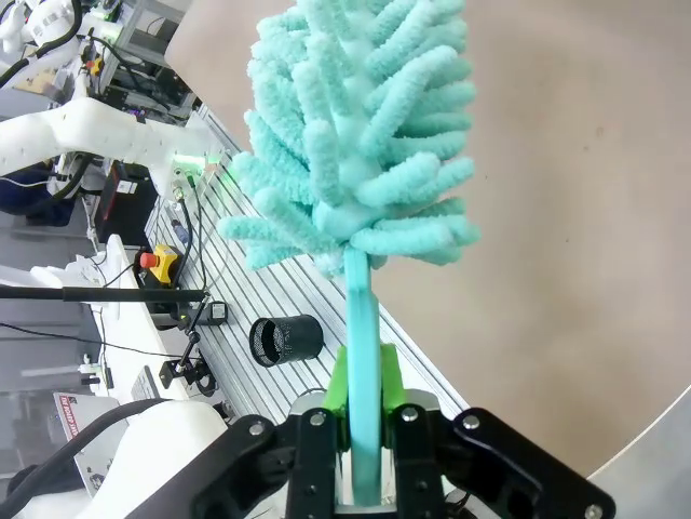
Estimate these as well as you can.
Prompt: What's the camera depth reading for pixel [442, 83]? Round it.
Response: The camera is separated from pixel [442, 83] by 12 centimeters.

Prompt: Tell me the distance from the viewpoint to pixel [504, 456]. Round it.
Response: From the lens, pixel [504, 456] is about 8 centimeters away.

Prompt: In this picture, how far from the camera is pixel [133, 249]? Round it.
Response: Along the camera's viewing axis, pixel [133, 249] is 233 centimeters out.

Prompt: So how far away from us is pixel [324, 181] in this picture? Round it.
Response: Looking through the camera, pixel [324, 181] is about 11 centimeters away.

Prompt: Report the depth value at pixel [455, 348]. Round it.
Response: Relative to the camera, pixel [455, 348] sits at a depth of 37 centimeters.

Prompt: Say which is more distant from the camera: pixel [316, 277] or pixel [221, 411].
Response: Ranking pixel [316, 277] and pixel [221, 411] by depth, the farther comes out as pixel [221, 411].

